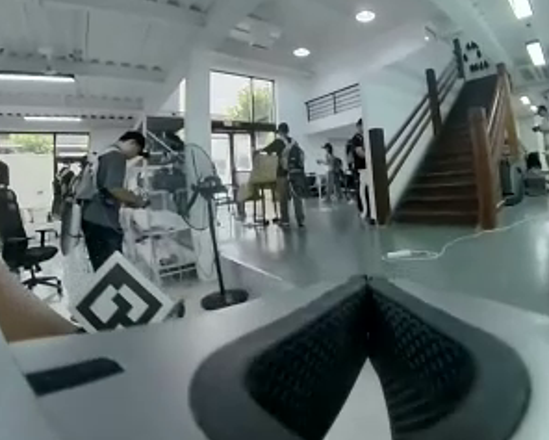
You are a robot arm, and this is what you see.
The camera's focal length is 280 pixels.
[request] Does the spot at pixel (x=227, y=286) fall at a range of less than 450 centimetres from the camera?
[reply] yes
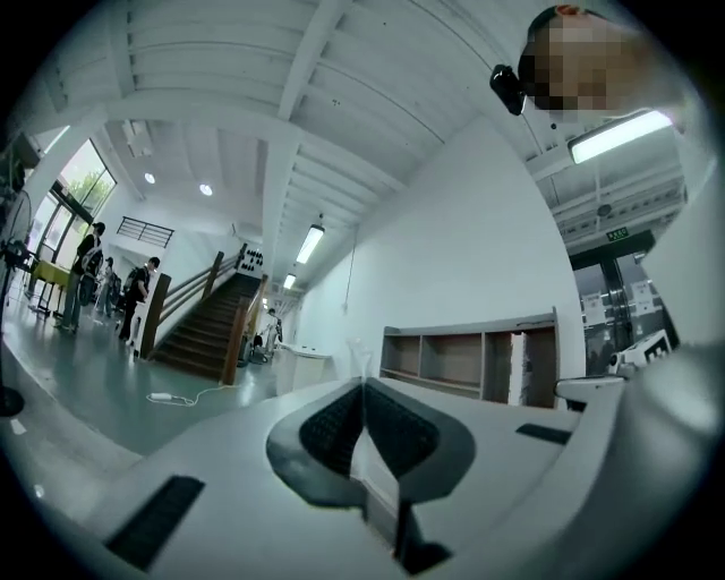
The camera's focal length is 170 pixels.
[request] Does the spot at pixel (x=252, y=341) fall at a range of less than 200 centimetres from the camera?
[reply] no
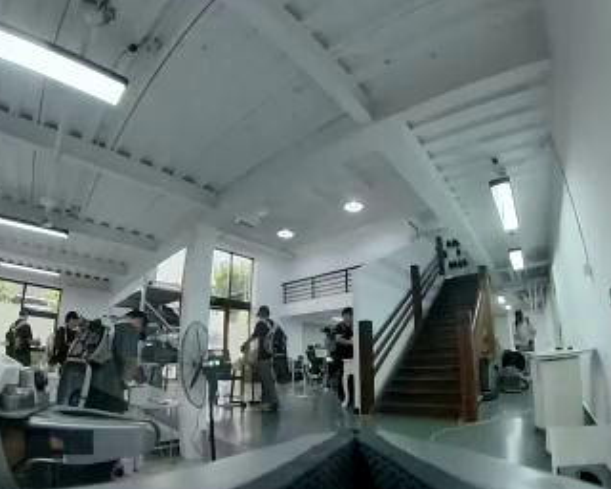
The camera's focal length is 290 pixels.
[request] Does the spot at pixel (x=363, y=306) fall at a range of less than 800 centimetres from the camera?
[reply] yes
